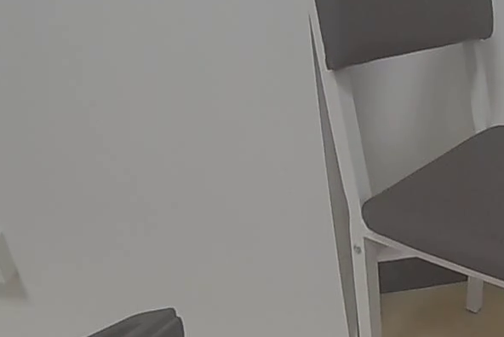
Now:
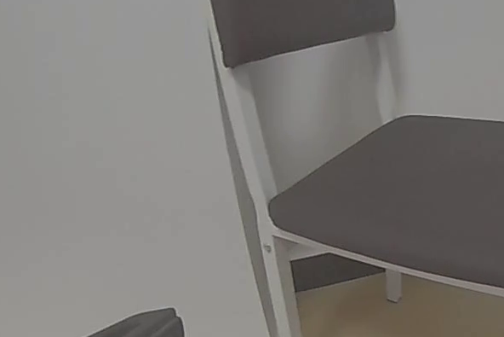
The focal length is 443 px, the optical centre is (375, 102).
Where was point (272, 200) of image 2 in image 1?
[365, 203]
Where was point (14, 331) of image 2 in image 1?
[100, 309]
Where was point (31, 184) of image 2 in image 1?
[130, 172]
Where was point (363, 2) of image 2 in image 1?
[461, 9]
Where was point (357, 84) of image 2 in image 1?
[453, 91]
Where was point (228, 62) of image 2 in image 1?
[330, 65]
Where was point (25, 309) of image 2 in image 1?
[114, 289]
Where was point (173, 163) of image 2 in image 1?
[270, 160]
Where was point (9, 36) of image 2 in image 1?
[118, 31]
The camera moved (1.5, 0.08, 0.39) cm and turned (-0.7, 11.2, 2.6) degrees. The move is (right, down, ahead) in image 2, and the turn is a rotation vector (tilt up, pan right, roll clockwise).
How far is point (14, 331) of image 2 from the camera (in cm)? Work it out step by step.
Same point in image 1: (100, 309)
Lens distortion: too large to triangulate
Estimated depth ≈ 55.6 cm
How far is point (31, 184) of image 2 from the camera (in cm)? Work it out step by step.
Same point in image 1: (130, 172)
Lens distortion: too large to triangulate
Estimated depth ≈ 51.9 cm
